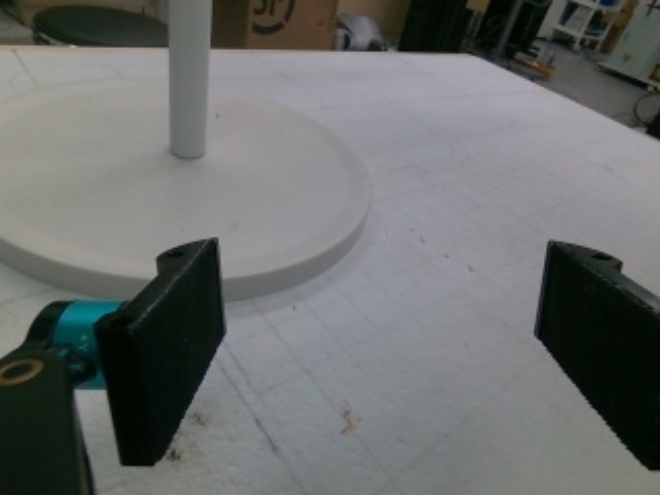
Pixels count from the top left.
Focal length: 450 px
Prompt: Checking: how far is point [343, 370] from my camera right now (centimeters)?
Response: 17.4

Prompt: Give me the range from the camera to point [564, 108]. In centimeters, please.
Response: 60.4

Prompt: Depth estimate for point [213, 339], please. In centimeters, please.
Response: 10.3

